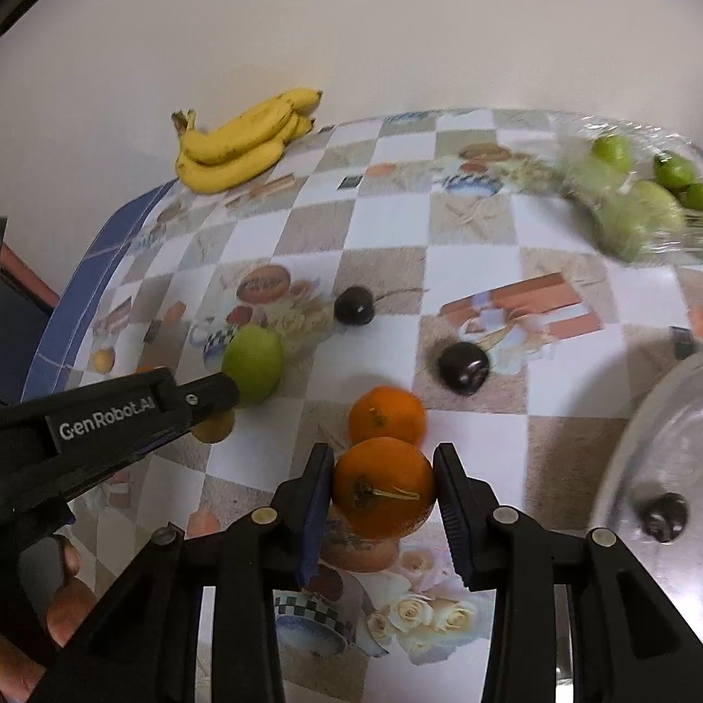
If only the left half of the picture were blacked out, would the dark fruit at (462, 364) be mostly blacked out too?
no
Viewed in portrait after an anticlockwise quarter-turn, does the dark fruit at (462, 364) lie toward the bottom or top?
top
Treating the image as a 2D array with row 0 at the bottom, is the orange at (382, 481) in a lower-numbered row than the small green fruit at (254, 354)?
yes
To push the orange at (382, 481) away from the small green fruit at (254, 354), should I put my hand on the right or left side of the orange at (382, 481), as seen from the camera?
left
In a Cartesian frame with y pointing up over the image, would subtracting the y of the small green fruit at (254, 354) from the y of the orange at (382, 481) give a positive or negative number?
negative
